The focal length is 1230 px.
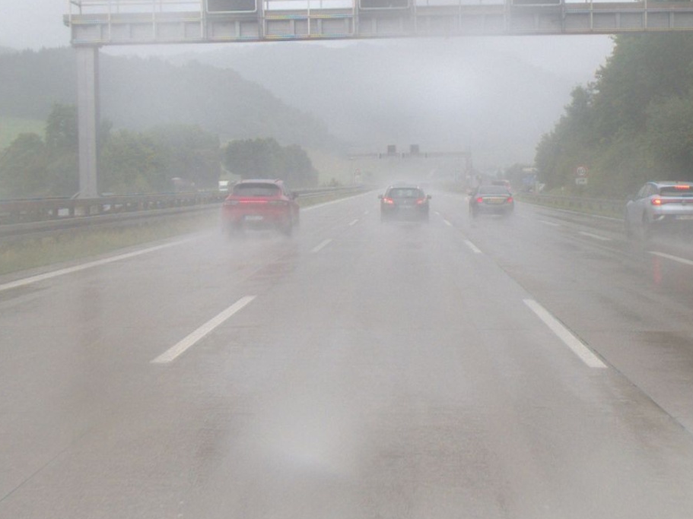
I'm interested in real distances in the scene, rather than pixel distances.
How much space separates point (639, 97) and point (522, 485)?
27.9 metres

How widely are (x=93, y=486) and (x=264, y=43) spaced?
2770cm

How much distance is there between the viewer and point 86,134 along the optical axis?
34.3 metres

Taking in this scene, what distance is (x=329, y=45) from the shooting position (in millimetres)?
33408

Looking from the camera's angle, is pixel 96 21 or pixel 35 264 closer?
pixel 35 264

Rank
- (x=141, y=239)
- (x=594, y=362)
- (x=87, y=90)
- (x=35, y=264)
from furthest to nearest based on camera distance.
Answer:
(x=87, y=90)
(x=141, y=239)
(x=35, y=264)
(x=594, y=362)

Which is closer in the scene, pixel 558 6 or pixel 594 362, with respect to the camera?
pixel 594 362

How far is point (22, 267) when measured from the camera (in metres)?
22.4

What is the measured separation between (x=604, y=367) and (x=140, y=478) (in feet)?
17.4

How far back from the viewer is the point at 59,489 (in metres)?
6.46

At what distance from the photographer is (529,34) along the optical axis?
1308 inches

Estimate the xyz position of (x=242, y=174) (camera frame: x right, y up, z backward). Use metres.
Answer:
(-2.85, 2.23, -33.91)

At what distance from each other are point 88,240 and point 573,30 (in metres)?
14.1

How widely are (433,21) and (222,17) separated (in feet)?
18.9

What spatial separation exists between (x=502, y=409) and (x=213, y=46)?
26.2 m

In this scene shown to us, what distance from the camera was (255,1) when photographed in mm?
33177

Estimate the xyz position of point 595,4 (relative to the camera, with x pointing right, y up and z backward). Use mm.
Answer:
(6782, 6620, -32859)

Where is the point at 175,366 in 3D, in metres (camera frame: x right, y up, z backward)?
(-1.49, -0.88, -10.95)

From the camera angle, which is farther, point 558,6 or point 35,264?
point 558,6

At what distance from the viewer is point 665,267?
32455 millimetres

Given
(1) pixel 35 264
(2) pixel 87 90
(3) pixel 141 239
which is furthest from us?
(2) pixel 87 90

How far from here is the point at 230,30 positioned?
33.6 metres

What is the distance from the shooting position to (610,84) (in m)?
32.9
